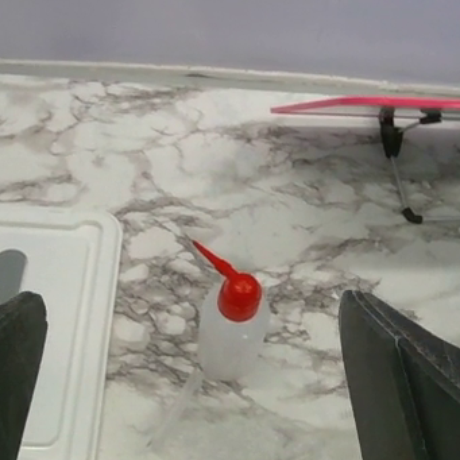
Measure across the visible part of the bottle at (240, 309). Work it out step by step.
Actual span ~ 5.7 cm
Opposite edges: (198, 311), (267, 309)
Apparent span = sqrt((267 - 198)**2 + (311 - 309)**2) = 69 px
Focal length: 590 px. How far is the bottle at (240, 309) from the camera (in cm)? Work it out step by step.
Depth = focal length * actual span / apparent span = 590 * 5.7 / 69 = 48.7 cm
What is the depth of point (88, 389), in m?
0.529
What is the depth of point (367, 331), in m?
0.124
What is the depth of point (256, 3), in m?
0.714
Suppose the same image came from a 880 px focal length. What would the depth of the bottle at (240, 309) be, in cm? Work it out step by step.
Depth = focal length * actual span / apparent span = 880 * 5.7 / 69 = 72.7 cm
